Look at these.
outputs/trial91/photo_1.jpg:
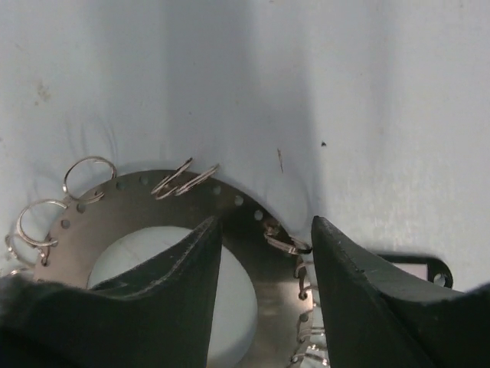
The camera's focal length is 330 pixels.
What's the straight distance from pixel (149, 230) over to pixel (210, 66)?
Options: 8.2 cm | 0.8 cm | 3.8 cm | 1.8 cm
8.2 cm
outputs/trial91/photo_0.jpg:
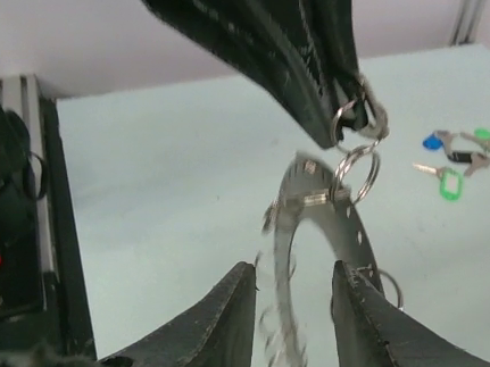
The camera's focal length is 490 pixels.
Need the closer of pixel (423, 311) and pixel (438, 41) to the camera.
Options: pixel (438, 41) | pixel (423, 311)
pixel (423, 311)
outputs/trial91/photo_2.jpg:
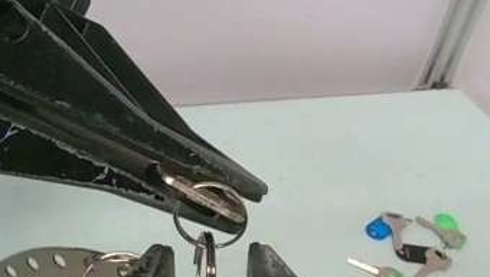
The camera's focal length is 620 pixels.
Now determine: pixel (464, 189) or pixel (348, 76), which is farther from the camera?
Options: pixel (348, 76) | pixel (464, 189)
pixel (348, 76)
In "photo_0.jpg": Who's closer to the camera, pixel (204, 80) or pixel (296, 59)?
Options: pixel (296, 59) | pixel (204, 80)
pixel (296, 59)
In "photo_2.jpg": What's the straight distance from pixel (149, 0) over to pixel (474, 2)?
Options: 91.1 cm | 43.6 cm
43.6 cm
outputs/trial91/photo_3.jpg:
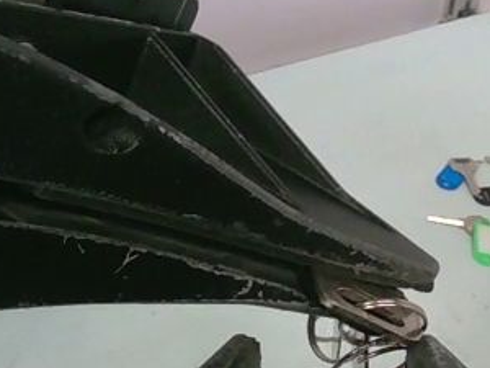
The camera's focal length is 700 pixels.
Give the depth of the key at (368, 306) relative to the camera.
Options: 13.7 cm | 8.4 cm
13.7 cm
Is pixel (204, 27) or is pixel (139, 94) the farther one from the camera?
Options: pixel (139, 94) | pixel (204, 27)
pixel (204, 27)
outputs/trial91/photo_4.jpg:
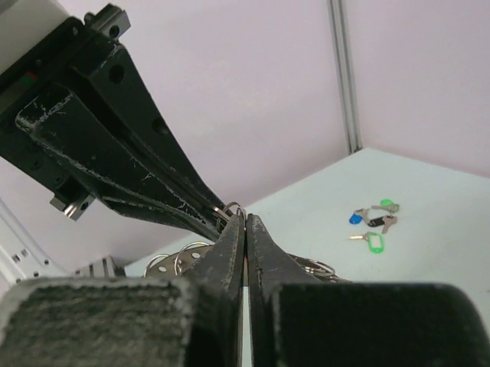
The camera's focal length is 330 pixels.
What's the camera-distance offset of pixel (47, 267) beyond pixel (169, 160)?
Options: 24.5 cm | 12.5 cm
24.5 cm
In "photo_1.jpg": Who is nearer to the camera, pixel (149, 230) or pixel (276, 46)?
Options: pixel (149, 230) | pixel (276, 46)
pixel (276, 46)
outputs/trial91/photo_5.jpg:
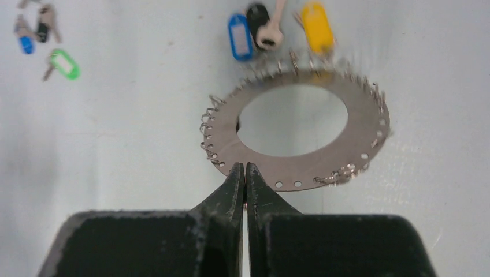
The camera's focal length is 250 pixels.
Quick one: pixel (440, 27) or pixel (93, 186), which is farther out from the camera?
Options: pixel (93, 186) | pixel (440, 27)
pixel (93, 186)
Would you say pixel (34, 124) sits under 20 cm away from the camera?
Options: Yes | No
No
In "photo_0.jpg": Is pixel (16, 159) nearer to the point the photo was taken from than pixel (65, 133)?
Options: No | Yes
Yes
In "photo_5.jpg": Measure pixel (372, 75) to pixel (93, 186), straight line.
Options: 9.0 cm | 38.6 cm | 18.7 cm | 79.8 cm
38.6 cm
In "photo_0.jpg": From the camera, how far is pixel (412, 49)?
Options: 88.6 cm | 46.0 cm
88.6 cm
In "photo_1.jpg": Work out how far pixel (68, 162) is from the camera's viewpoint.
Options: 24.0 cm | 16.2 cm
16.2 cm
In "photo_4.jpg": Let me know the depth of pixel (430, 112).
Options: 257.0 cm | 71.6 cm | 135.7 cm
71.6 cm
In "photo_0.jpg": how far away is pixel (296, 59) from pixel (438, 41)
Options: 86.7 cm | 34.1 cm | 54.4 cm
86.7 cm
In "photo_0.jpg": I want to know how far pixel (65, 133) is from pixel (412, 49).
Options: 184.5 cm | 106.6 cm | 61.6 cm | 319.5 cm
61.6 cm
